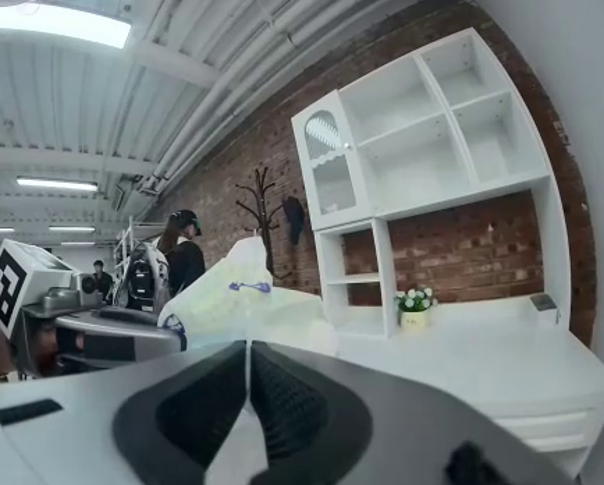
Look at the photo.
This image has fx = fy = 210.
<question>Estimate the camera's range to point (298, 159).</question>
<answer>1.49 metres.</answer>
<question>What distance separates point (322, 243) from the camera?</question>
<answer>1.05 metres.</answer>
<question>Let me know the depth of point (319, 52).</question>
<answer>1.27 metres.</answer>
